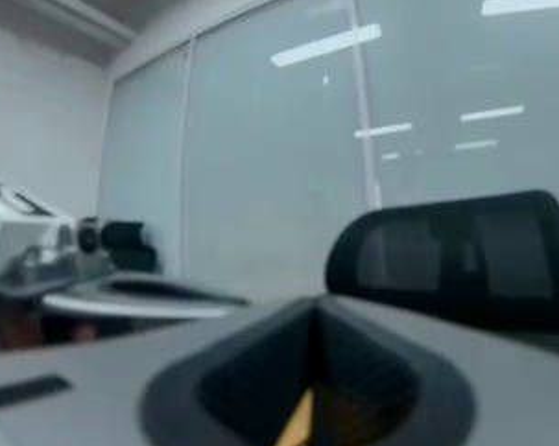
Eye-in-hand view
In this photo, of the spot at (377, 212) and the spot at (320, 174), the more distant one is the spot at (320, 174).
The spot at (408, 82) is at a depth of 35.3 inches.
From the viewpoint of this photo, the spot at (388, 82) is 37.0 inches away.
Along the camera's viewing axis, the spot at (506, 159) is 29.2 inches out.
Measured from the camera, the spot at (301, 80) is 44.6 inches away.
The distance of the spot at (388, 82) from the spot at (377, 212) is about 30.9 inches.
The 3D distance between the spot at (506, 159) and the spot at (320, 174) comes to 27.4 inches.
